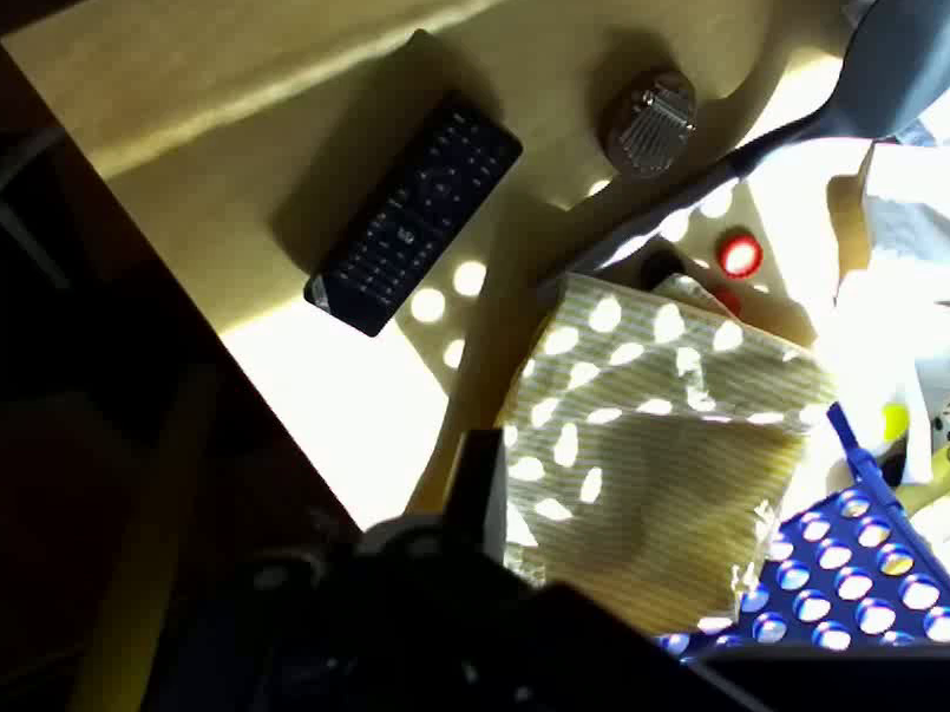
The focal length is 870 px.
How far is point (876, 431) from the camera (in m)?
0.70
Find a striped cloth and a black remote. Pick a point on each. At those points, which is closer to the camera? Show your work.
Striped cloth: at (666, 402), depth ≈ 62.6 cm
Black remote: at (457, 159), depth ≈ 51.2 cm
Depths: 51.2 < 62.6
Closer: black remote
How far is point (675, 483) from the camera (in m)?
0.66
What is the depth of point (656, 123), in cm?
53.0
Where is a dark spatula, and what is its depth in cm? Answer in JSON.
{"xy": [908, 47], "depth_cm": 50.7}
